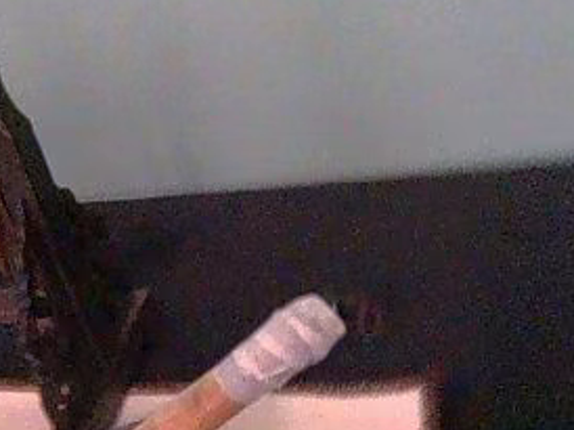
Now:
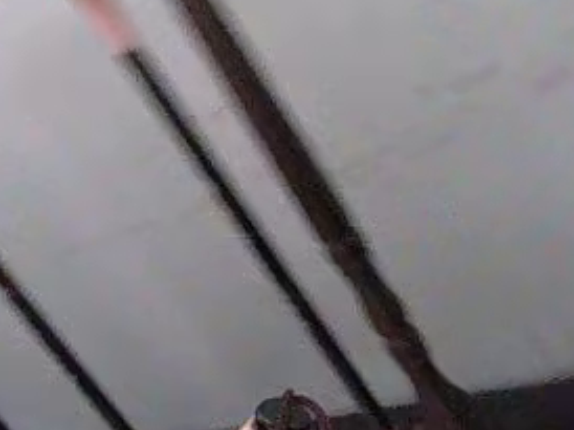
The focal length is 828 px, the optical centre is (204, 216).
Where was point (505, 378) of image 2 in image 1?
[117, 192]
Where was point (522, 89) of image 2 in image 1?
out of view
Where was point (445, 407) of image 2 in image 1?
[4, 127]
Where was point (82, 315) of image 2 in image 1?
out of view
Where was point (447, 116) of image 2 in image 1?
out of view
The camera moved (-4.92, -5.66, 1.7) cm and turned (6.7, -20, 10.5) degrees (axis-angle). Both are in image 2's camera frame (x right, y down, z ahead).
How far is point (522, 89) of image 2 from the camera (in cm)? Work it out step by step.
Same point in image 1: out of view, so can't triangulate
Estimated depth ≈ 37.7 cm
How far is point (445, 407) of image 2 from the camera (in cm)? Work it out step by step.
Same point in image 1: (4, 127)
Lens distortion: small
Corrected for the turn = (4, 127) rotated by (-6.7, 20, -10.5) degrees = (292, 236)
Disparity in y = 236 - 407 = -171 px
Pixels from centre = 236 - 216 = 20 px
Depth = (focal length * move down - pixels from centre * move ahead) / disparity = (828 * (-5.66) - 20 * 1.7) / (-171) = (-4686.48 - 34) / (-171) = -4720.48 / (-171) = 27.6 cm
